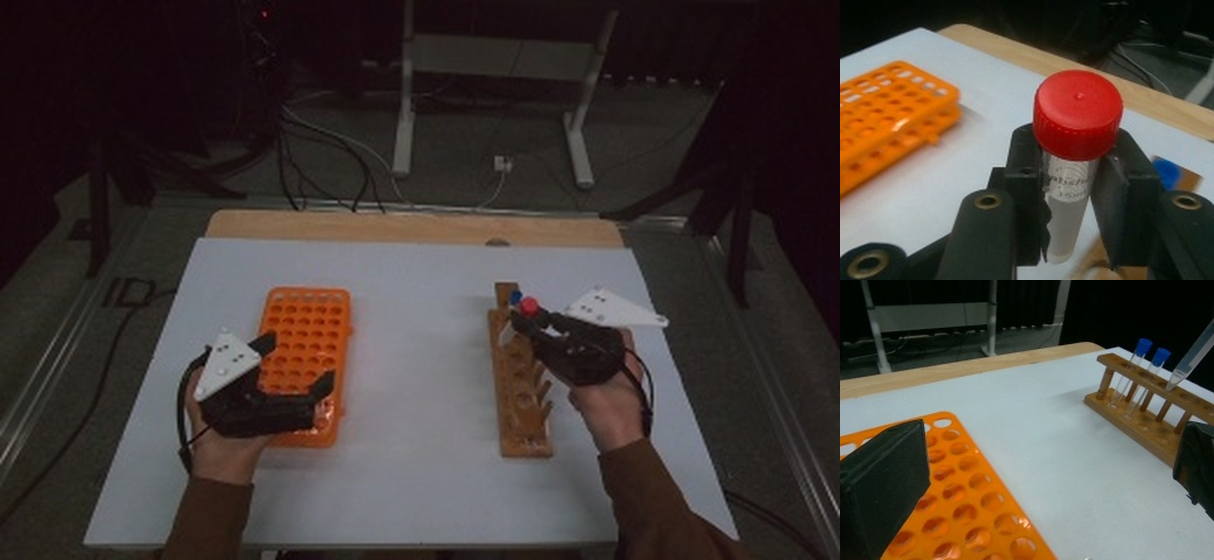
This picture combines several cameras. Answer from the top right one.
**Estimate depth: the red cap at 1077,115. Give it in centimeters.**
~6.6 centimeters

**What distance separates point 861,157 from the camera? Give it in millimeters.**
~308 millimeters

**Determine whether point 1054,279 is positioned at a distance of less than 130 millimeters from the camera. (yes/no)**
no

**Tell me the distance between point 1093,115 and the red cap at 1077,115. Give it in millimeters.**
~3 millimeters

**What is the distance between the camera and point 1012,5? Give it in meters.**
~1.573 meters

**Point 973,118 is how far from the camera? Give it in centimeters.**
~41.3 centimeters

